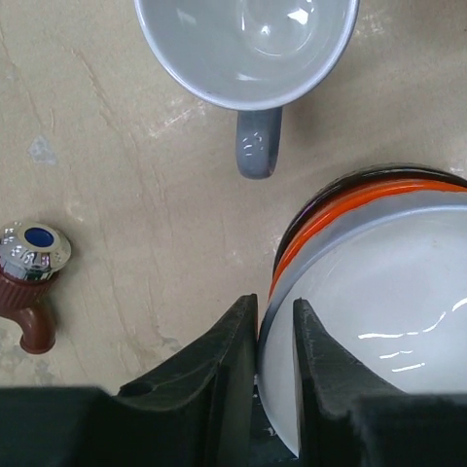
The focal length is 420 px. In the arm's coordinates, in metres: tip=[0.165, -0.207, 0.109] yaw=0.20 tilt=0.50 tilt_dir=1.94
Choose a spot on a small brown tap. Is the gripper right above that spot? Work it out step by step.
Small brown tap: at (8, 281)
Spot straight below the gripper: (275, 304)
Offset right in the image ≈ -0.162 m
Offset up in the image ≈ -0.033 m (as if seen from straight overhead; perspective puts the point's pixel above the landing spot)
Image right, in the arm's axes = (cos(yaw), sin(yaw)) = (cos(0.20), sin(0.20)) = (0.980, 0.199)
Image up, in the arm's axes = (-sin(yaw), cos(yaw)) = (-0.199, 0.980)
Move = offset right × image right + offset up × image up = -0.162 × (0.980, 0.199) + (-0.033) × (-0.199, 0.980) = (-0.152, -0.065) m
New position = tip + move = (0.165, -0.207) + (-0.152, -0.065) = (0.013, -0.272) m
Length of the move = √((-0.152)² + (-0.065)²) = 0.165 m
Lined up (within 0.02 m)? 0.165 ≥ 0.02, so no
